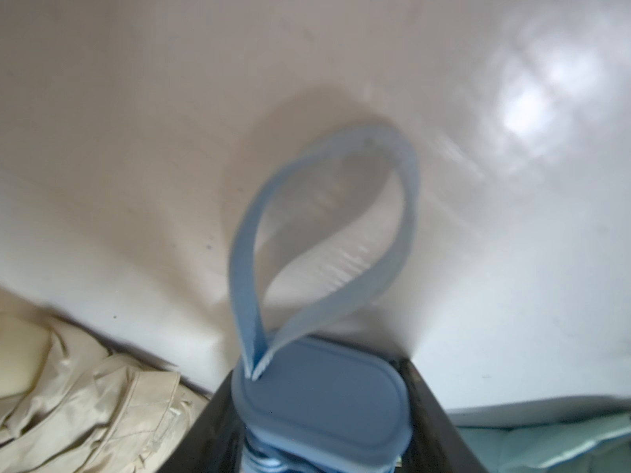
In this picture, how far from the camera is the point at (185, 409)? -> The point at (185, 409) sits about 153 millimeters away.
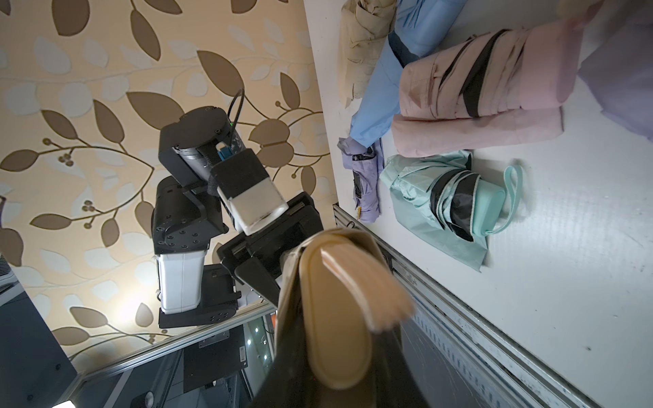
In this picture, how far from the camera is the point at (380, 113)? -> The point at (380, 113) sits about 361 millimeters away.
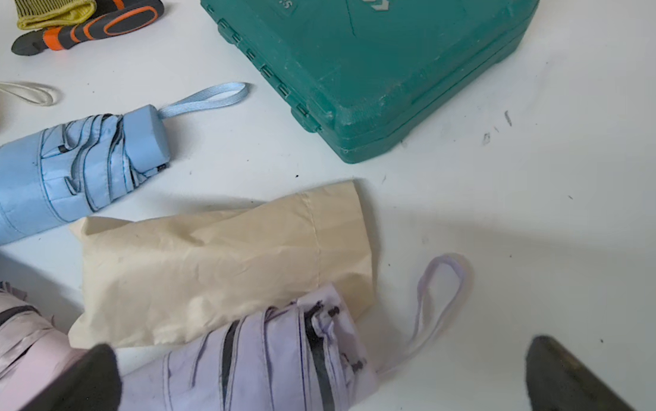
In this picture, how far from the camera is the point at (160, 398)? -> The point at (160, 398) sits about 197 millimeters away.
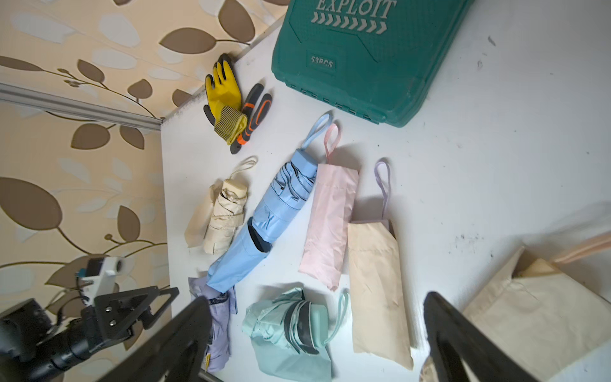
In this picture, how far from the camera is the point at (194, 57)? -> The point at (194, 57) sits about 517 millimeters away.
